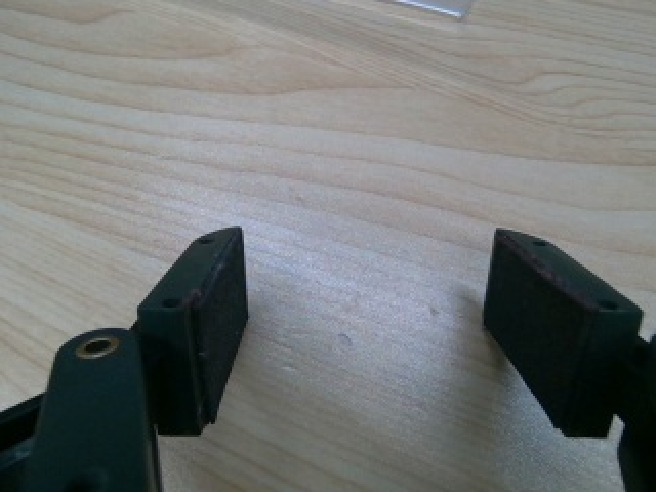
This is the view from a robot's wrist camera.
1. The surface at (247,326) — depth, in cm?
11.0cm.
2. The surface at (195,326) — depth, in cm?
6.6cm.
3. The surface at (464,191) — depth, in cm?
12.9cm.
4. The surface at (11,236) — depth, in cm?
12.2cm.
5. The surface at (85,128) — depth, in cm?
14.0cm.
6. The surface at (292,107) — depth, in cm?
14.4cm.
